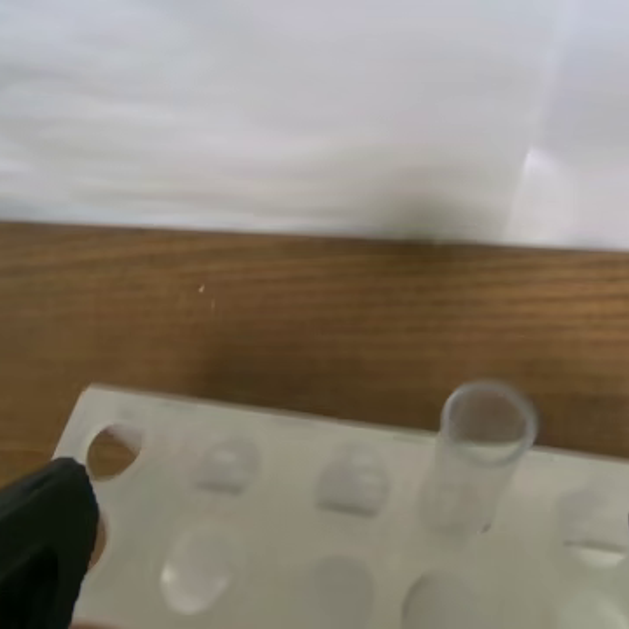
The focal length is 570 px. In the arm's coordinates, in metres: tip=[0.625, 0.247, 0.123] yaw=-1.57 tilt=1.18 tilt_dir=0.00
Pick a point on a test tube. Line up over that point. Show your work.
Test tube: pixel (467, 504)
Where the gripper would land: (378, 543)
Error right in the image ~ 0.020 m
Error up in the image ~ 0.010 m
Image right, in the arm's axes = (cos(yaw), sin(yaw)) = (cos(-1.57), sin(-1.57)) = (0.001, -1.000)
Image up, in the arm's axes = (-sin(yaw), cos(yaw)) = (1.000, 0.001)
Move = error right * image right + error up * image up = 0.020 * (0.001, -1.000) + 0.010 * (1.000, 0.001) = (0.010, -0.020) m
Goal = tip + move = (0.625, 0.247) + (0.010, -0.020) = (0.635, 0.227) m
Distance to move = sqrt(0.010**2 + (-0.020)**2) = 0.022 m
Lined up before the move (within 0.02 m)? 0.022 >= 0.02, so no
